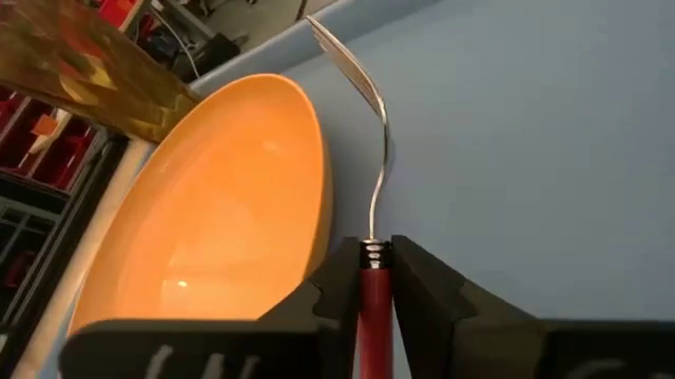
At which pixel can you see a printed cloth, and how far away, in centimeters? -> There isn't a printed cloth in this view.
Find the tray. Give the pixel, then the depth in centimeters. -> (526, 137), 13.1 centimeters
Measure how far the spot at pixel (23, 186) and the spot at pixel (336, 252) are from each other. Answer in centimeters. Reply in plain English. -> That's roughly 347.2 centimeters.
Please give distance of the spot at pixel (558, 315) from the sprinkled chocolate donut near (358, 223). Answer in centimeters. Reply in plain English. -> I'd need a view that shows the sprinkled chocolate donut, and this one doesn't.
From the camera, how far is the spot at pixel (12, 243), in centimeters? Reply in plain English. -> Roughly 243.0 centimeters from the viewpoint.
